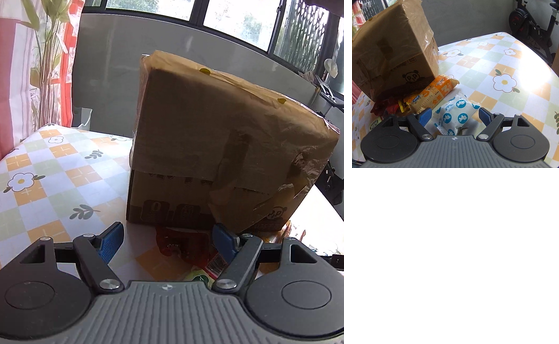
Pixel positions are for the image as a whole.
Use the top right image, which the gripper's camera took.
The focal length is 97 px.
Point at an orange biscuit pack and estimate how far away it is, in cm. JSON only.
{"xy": [436, 92], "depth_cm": 19.5}
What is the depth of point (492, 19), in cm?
122.5
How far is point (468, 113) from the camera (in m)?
0.124
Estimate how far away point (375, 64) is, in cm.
16.9
